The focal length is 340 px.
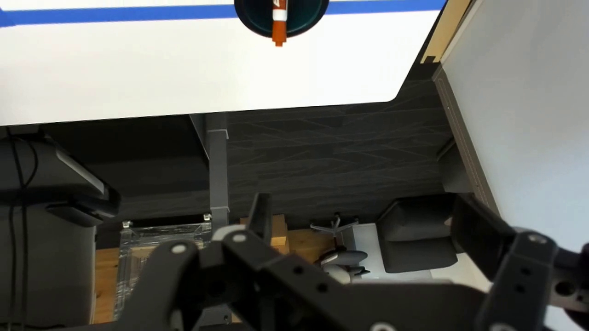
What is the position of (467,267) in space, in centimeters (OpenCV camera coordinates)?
(225.6, 133.4, 446.3)

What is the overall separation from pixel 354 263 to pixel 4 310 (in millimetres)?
3988

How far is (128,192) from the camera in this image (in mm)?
1425

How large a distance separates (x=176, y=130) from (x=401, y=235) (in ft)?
12.644

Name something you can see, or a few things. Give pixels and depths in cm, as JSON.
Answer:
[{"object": "marker", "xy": [279, 21], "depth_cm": 38.6}]

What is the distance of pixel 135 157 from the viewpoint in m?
1.148

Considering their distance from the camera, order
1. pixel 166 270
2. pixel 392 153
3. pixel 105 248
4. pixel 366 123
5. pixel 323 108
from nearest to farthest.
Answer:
pixel 166 270 → pixel 323 108 → pixel 366 123 → pixel 392 153 → pixel 105 248

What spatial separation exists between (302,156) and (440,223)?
2.203 m

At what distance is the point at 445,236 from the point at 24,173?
461.2 centimetres

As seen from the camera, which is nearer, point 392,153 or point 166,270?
point 166,270

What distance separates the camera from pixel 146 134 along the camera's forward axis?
3.365 feet

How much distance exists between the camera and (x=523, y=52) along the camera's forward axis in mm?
1199

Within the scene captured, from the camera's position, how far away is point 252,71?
1.964 ft

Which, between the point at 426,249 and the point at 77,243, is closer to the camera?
the point at 77,243

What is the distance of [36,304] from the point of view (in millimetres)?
1343

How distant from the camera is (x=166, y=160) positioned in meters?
1.192

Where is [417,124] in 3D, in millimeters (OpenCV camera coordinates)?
(910, -323, 2548)

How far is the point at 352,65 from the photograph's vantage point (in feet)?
2.004
